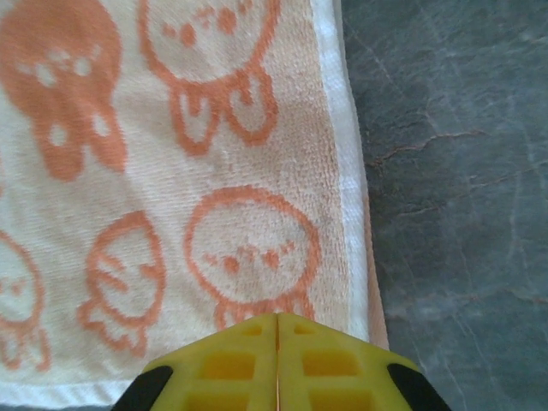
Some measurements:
Q1. Is the camera more than 5.8 centimeters away from the spot at pixel (x=112, y=349)? Answer in JSON.
A1. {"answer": true}

Q2. The spot at pixel (x=393, y=206) is it farther from camera than the spot at pixel (x=265, y=330)? Answer in JSON.
A2. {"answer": true}

Q3. Which has more distance from the camera: the spot at pixel (x=24, y=326) or the spot at pixel (x=513, y=247)? Answer in JSON.
A3. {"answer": "spot at pixel (x=24, y=326)"}

Q4. Which is more close to camera, the spot at pixel (x=369, y=187) or the spot at pixel (x=15, y=66)? Answer in JSON.
A4. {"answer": "spot at pixel (x=369, y=187)"}

